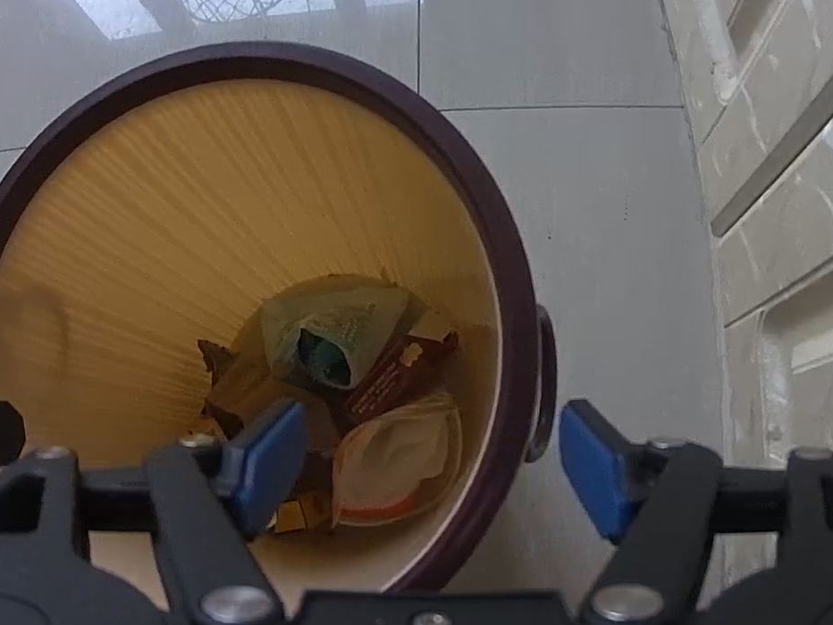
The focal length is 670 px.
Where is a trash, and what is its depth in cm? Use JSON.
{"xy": [332, 337], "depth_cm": 41.9}
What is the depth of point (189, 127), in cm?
29.3
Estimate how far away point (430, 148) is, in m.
0.245
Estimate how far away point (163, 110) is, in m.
0.277
